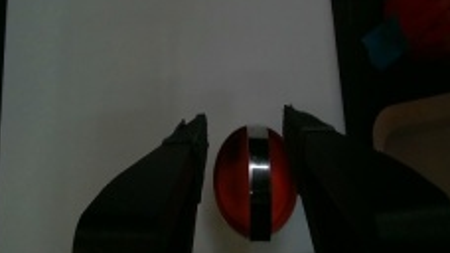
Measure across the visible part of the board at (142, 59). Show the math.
True span ≈ 25.3 cm
Edges: (4, 59), (336, 59)
Apparent span = 336 - 4 = 332 px
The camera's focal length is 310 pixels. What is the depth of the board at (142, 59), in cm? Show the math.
Distance from the camera = focal length * true span / apparent span = 310 * 25.3 / 332 = 23.6 cm
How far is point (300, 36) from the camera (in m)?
0.227
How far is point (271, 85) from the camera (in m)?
0.223
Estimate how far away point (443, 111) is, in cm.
24.1
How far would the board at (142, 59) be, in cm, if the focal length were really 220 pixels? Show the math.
Distance from the camera = focal length * true span / apparent span = 220 * 25.3 / 332 = 16.8 cm
